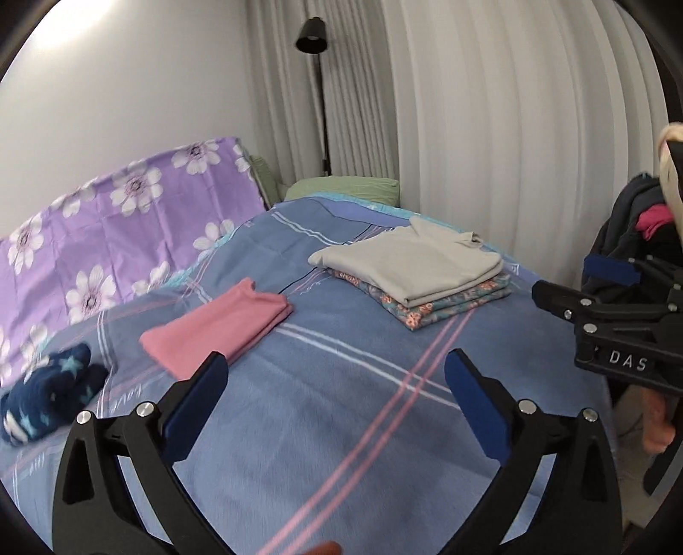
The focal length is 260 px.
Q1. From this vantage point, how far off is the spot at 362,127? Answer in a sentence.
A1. The spot at 362,127 has a depth from the camera of 94.4cm.

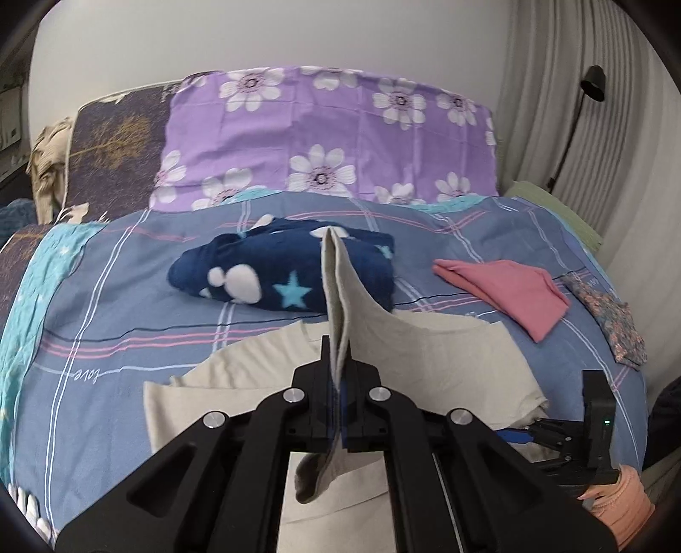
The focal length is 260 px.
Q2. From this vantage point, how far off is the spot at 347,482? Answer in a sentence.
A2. The spot at 347,482 has a depth from the camera of 19.4cm.

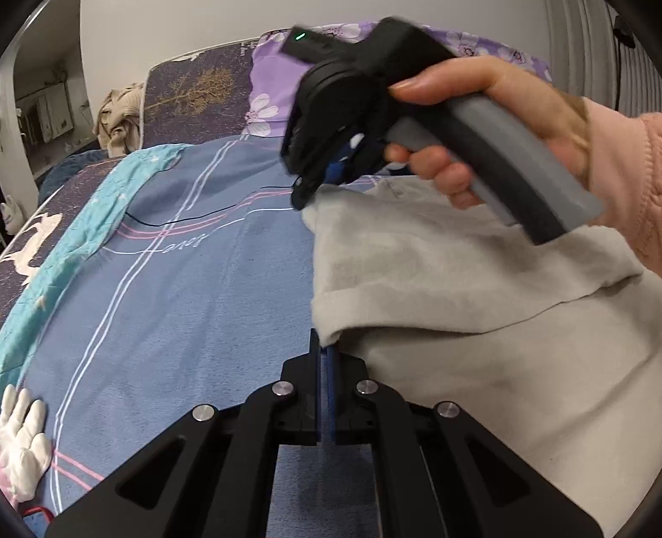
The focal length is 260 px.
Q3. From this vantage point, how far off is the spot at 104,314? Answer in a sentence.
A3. The spot at 104,314 has a depth from the camera of 19.4cm.

